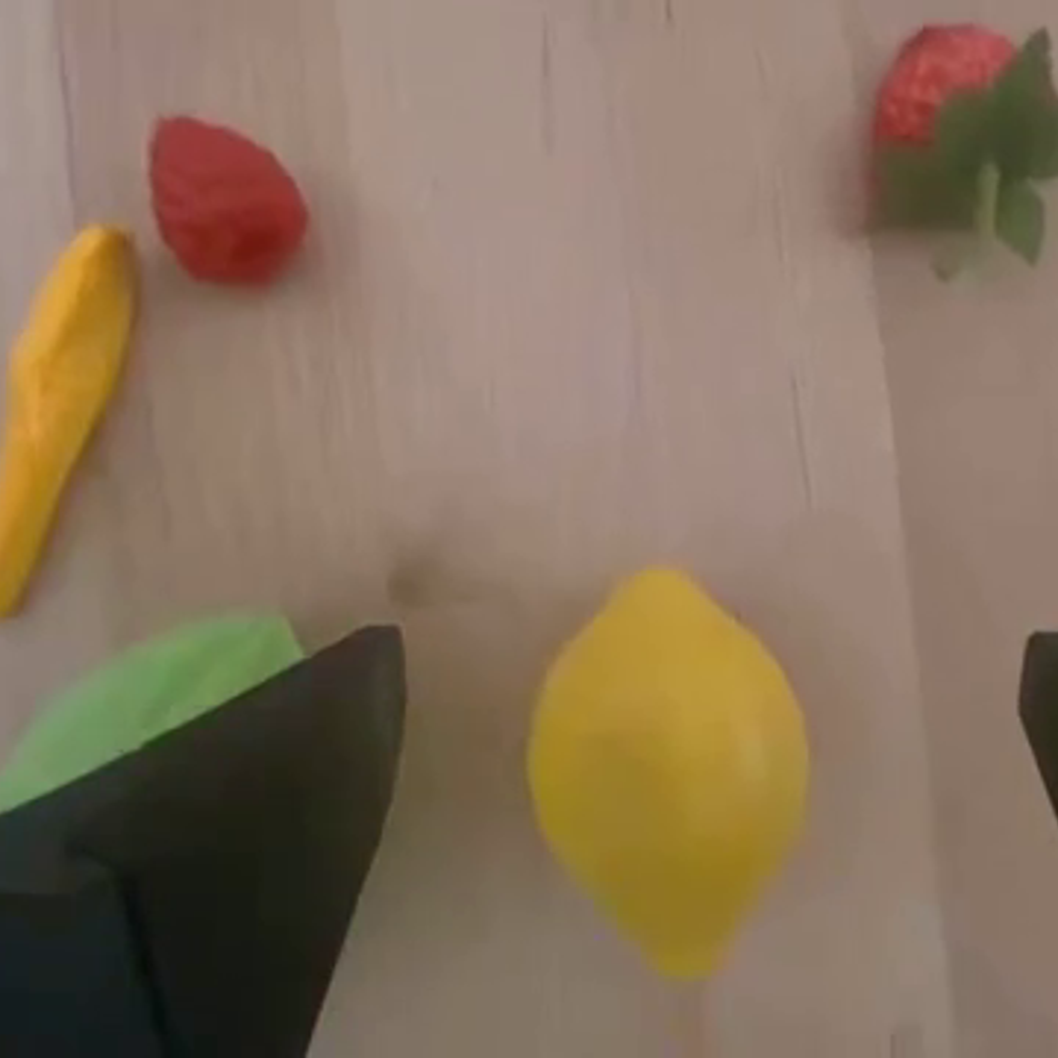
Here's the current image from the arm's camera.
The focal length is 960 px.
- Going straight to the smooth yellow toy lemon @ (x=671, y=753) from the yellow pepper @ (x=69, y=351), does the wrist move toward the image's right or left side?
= right
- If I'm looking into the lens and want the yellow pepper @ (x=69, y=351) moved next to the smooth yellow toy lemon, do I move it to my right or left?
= left
